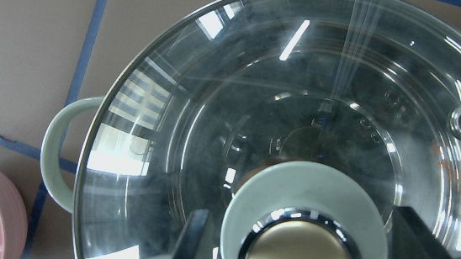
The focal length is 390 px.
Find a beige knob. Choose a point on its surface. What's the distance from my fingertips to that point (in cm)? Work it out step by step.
Where the fingertips would meet: pixel (300, 224), depth ~ 16.0 cm
Beige knob: pixel (296, 251), depth ~ 13.8 cm
Ahead = object depth - fingertip depth = 13.8 - 16.0 = -2.2 cm
Right of the fingertips ~ -0.3 cm
Down from the fingertips ~ 0.1 cm
Straight-line distance = sqrt(ahead**2 + right**2 + down**2) = sqrt((-2.2)**2 + (-0.3)**2 + 0.1**2) = 2.2 cm
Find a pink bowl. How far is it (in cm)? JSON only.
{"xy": [13, 223], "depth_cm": 31.7}
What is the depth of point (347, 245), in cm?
13.9
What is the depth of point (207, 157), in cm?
25.8
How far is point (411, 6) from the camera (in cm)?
19.2
